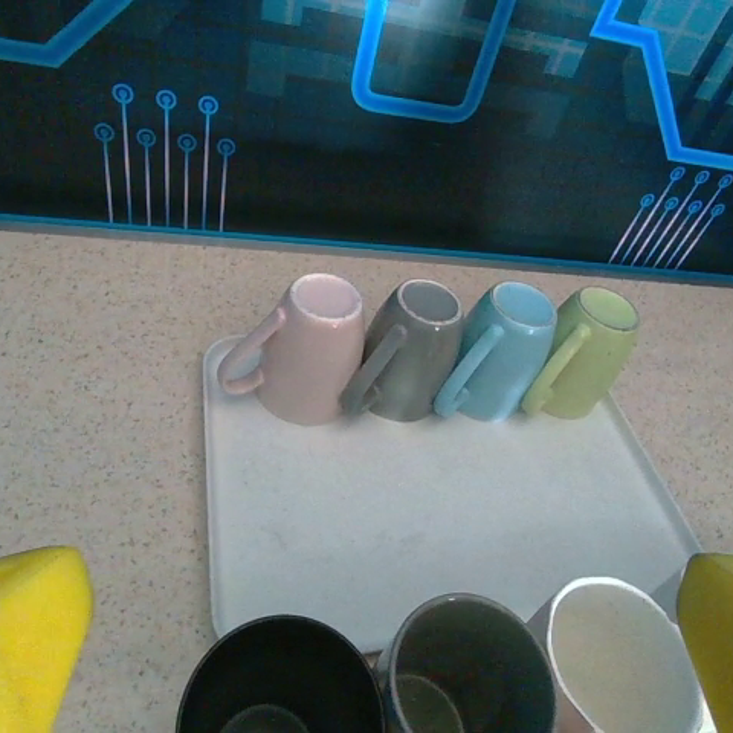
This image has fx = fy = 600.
Tell me if the fingertips are on the left or right side of the black mug @ (280, 675) as seen in the image. -> right
Do the gripper's fingertips sit more than 40 inches away from the pale mug @ (596, 335), measured in a straight line? -> no
Estimate from the photo: is the blue mug @ (507, 335) within 6 inches of the gripper's fingertips in a straight line? -> no
Which way does the pale mug @ (596, 335) have to go in the picture to reach the black mug @ (280, 675)? Up or down? -> down
If the gripper picked up the black mug @ (280, 675), would it bring it closer to the camera or farther from the camera to place it at the blue mug @ (507, 335)? -> farther
